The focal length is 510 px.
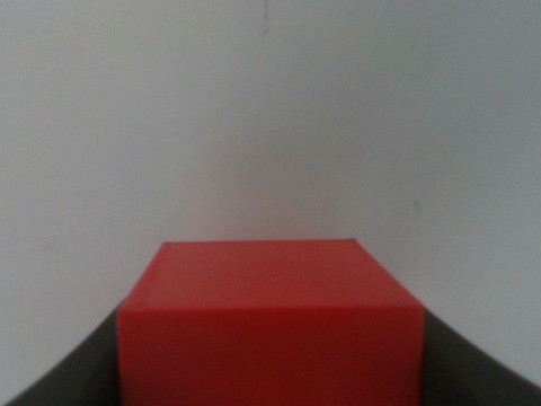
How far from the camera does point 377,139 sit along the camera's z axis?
15.6cm

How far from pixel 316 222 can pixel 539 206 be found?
0.07 m

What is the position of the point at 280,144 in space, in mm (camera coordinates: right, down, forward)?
(3, -17, 154)

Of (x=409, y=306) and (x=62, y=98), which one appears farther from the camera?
(x=62, y=98)

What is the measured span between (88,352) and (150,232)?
2.72 inches

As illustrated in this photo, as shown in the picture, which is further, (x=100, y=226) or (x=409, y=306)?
(x=100, y=226)

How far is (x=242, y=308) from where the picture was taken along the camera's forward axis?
0.09 m

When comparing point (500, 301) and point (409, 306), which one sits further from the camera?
point (500, 301)

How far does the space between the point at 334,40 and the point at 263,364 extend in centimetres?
9.9

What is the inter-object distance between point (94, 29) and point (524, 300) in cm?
15.6

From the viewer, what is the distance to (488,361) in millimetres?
86

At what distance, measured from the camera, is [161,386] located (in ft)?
0.30

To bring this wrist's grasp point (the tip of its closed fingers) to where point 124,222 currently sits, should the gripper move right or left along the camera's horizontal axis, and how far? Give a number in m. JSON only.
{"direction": "left", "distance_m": 0.044}

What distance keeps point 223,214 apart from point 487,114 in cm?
8.6

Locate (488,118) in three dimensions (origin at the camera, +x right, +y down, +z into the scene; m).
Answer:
(0.066, -0.026, 0.159)

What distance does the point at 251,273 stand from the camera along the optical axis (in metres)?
0.12

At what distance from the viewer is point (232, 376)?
0.09 metres

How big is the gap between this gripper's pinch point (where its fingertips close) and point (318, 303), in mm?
29

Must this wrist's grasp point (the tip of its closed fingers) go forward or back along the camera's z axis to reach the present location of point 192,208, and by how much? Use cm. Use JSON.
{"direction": "forward", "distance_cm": 3.6}

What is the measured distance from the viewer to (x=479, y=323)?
170 mm

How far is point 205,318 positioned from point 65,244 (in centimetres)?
8.3

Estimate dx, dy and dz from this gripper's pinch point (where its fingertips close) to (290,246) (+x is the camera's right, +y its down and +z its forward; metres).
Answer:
(0.006, -0.018, 0.033)

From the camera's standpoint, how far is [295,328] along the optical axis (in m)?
0.09

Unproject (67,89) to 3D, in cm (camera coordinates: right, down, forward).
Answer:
(-6.0, -3.4, 15.0)

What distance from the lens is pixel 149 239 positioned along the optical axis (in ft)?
0.51
